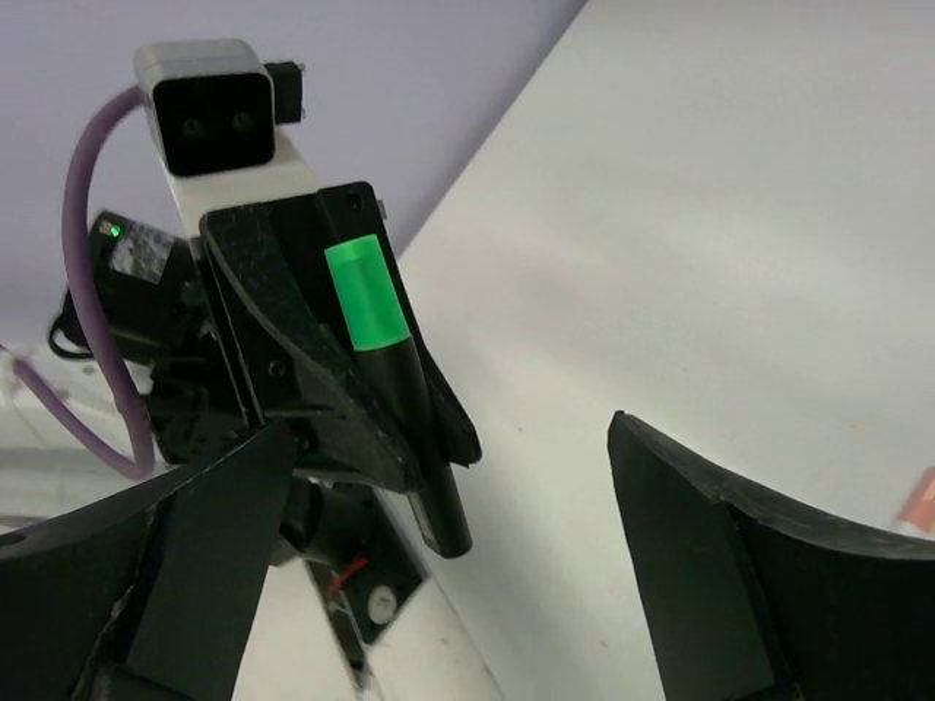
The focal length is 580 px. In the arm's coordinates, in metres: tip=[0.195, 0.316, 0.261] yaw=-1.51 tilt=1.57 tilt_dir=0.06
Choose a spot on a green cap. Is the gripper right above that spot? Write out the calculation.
Green cap: at (374, 317)
Where the gripper would land: (764, 621)
Error right in the picture: about -0.012 m
Error up in the picture: about 0.034 m
Picture right, in the arm's axes = (cos(yaw), sin(yaw)) = (cos(-1.51), sin(-1.51)) = (0.061, -0.998)
Picture up, in the arm's axes = (-sin(yaw), cos(yaw)) = (0.998, 0.061)
Move = error right * picture right + error up * picture up = -0.012 * (0.061, -0.998) + 0.034 * (0.998, 0.061) = (0.033, 0.014) m
Target = tip + move = (0.195, 0.316) + (0.033, 0.014) = (0.228, 0.330) m
Distance to move = sqrt(0.033^2 + 0.014^2) = 0.036 m
Lined up (within 0.02 m)? 0.036 >= 0.02, so no
